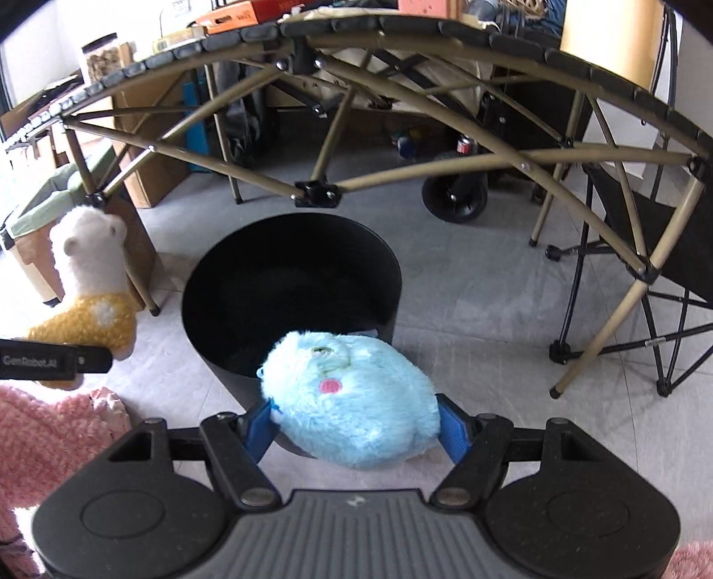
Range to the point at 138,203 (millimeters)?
907 mm
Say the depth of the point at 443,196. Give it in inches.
30.3 in
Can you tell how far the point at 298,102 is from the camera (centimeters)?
71.1 cm
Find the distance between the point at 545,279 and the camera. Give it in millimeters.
690 mm
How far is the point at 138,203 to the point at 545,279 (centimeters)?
125.7 cm
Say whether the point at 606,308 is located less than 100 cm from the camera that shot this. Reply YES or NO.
YES
